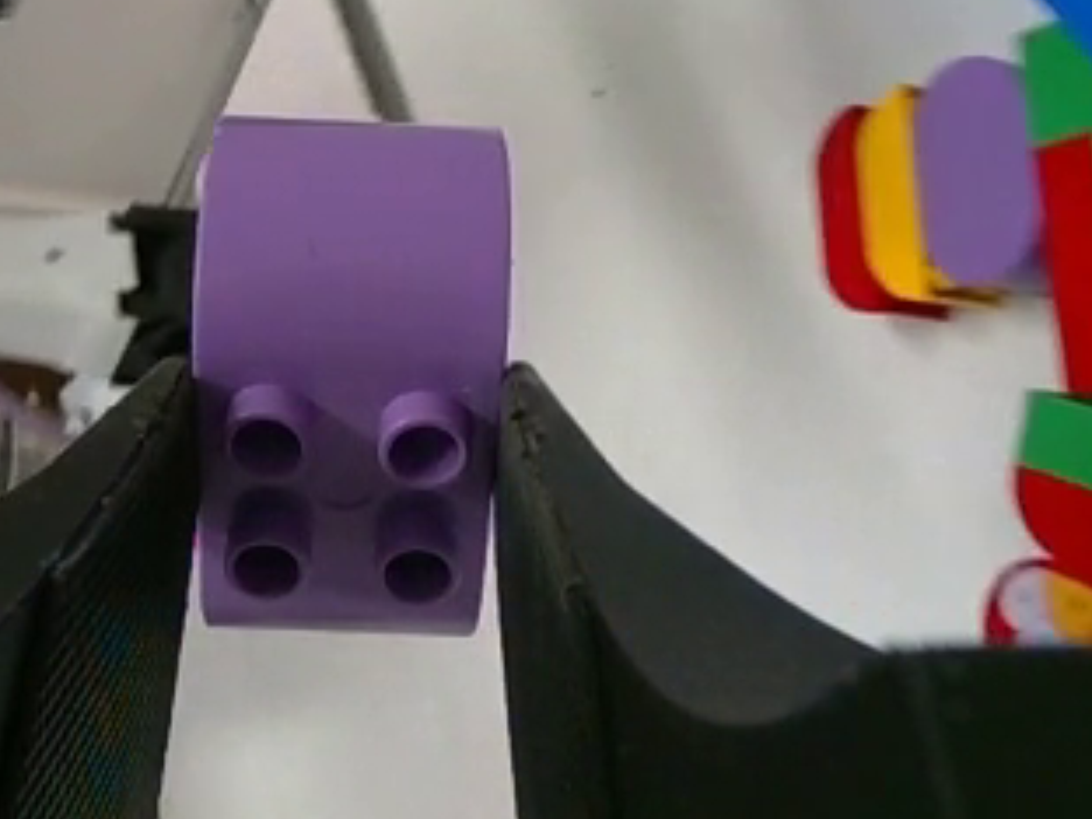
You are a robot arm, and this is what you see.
- the purple lego at (x=351, y=295) overall length: 5.6 cm
- the purple lego at (x=351, y=295) breadth: 3.0 cm
